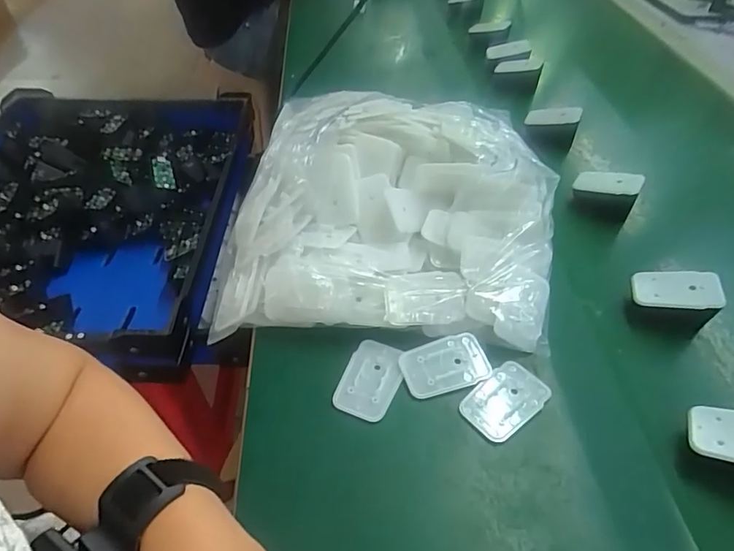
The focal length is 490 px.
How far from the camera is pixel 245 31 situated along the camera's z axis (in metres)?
1.243

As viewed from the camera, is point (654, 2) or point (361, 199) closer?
point (361, 199)

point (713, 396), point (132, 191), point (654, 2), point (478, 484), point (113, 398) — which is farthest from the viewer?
point (654, 2)

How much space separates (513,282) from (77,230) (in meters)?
0.643

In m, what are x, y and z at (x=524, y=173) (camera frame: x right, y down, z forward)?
(0.142, -0.092, 0.445)

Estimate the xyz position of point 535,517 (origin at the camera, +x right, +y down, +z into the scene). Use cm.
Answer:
(11.1, 15.9, 32.4)

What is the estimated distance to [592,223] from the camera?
53.2cm

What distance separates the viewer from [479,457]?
35.3 cm

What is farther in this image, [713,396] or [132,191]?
[132,191]

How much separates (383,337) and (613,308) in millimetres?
217

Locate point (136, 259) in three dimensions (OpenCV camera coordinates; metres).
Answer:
(-0.343, -0.023, 0.732)

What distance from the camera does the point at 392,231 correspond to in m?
0.454

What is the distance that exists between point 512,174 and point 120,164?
66.2 cm

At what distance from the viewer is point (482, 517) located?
12.79 inches

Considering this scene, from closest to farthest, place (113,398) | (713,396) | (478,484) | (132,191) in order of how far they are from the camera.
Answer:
1. (113,398)
2. (478,484)
3. (713,396)
4. (132,191)

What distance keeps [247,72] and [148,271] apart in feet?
2.715

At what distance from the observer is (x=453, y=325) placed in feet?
1.364

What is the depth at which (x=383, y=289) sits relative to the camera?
0.410 meters

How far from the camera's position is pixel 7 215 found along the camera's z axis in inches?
28.70

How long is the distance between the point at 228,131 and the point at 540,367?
2.406ft

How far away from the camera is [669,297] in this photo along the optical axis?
16.58 inches

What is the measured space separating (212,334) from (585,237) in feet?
1.262

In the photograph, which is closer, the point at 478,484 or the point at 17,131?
the point at 478,484
